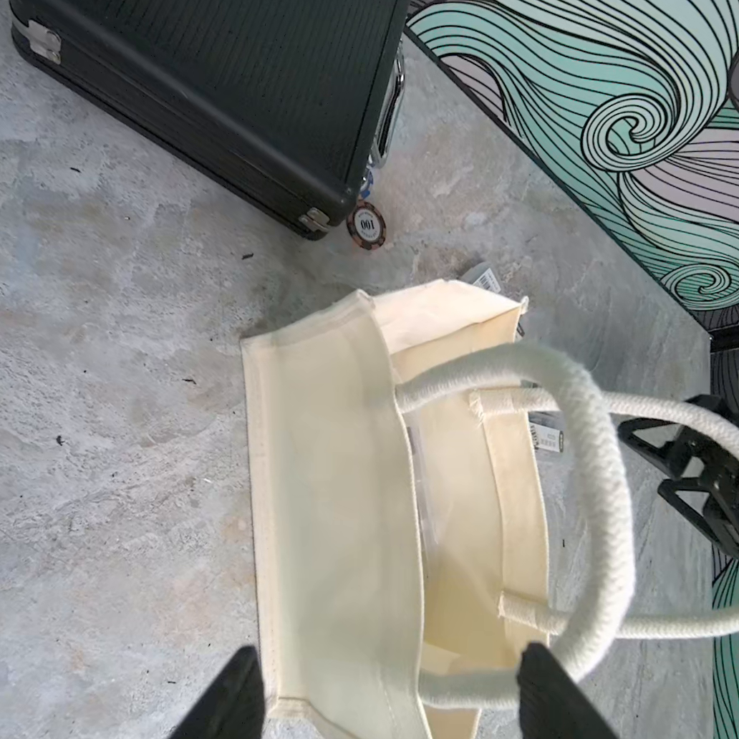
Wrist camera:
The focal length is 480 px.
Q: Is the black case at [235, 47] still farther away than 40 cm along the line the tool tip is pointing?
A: Nope
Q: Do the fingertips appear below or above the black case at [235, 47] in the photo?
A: The fingertips appear below the black case at [235, 47] in the photo.
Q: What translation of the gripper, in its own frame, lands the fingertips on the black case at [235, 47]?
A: In the end effector's own frame, reaching the black case at [235, 47] takes a move of 9.9 cm left, 13.0 cm up and 30.3 cm forward.
